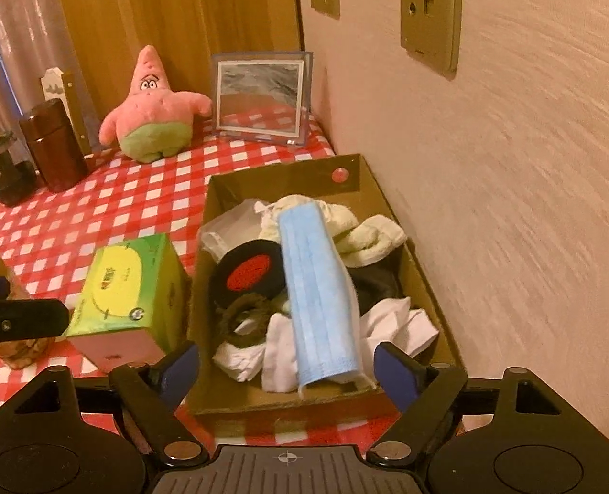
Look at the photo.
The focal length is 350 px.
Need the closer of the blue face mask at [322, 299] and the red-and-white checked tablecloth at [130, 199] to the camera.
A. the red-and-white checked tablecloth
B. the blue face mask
B. the blue face mask
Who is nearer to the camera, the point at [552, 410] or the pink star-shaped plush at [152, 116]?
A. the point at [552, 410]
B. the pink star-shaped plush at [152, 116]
A. the point at [552, 410]
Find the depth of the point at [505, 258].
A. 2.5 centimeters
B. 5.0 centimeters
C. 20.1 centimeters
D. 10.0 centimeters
C. 20.1 centimeters
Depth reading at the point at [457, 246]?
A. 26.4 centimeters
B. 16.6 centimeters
A. 26.4 centimeters
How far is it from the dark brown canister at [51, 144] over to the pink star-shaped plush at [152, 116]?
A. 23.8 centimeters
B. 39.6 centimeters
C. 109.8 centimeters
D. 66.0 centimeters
A. 23.8 centimeters
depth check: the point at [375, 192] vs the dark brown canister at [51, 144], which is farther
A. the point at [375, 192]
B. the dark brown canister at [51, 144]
B. the dark brown canister at [51, 144]
